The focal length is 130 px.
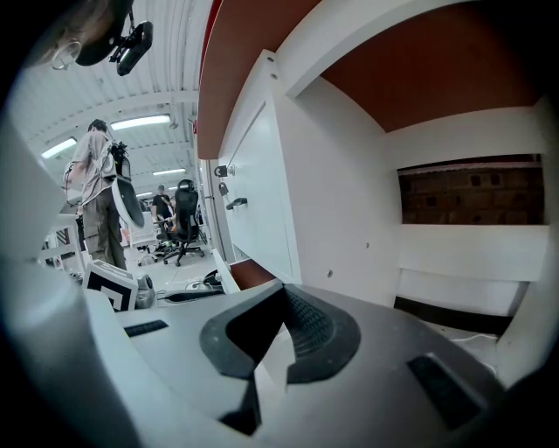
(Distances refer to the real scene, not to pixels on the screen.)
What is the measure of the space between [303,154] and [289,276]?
112mm

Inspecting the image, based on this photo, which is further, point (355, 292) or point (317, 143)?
point (355, 292)

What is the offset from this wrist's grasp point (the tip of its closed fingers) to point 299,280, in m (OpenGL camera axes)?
(0.022, 0.001, -0.002)

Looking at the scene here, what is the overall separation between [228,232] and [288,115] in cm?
88.7

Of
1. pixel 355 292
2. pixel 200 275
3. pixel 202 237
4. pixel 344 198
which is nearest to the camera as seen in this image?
pixel 344 198

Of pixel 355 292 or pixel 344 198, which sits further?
pixel 355 292

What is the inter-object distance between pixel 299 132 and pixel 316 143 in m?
0.022

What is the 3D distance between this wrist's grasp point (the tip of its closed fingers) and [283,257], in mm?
27

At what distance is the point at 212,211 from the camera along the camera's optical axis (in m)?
0.826

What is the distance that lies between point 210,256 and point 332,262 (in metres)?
2.027

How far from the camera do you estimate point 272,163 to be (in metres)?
0.111

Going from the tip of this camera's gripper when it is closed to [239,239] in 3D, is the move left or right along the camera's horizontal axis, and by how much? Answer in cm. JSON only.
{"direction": "left", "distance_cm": 8.3}

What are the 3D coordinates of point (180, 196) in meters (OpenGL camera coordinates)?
(-1.385, 0.336, -1.516)

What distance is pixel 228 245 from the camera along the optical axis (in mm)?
882

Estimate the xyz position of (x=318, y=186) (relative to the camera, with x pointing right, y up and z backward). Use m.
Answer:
(0.033, 0.031, -0.116)

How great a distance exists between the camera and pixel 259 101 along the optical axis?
0.112 meters

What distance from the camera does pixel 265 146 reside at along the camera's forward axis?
12.6cm

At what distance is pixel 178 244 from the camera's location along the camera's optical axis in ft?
5.885

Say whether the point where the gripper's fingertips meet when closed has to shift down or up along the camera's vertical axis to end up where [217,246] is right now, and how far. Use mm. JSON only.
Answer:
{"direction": "down", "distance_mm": 120}

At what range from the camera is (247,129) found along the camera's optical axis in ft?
0.485

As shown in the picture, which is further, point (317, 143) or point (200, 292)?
point (200, 292)

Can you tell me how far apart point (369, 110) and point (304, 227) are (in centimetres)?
34.0

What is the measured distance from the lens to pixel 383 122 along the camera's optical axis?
0.254 m

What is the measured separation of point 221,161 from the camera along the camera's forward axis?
1.045ft

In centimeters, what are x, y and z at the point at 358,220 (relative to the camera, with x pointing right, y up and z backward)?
(10.1, 0.0, -16.0)

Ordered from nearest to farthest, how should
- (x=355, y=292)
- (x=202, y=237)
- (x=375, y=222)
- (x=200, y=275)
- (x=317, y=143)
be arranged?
1. (x=317, y=143)
2. (x=355, y=292)
3. (x=375, y=222)
4. (x=200, y=275)
5. (x=202, y=237)

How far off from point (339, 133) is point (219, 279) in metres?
0.296
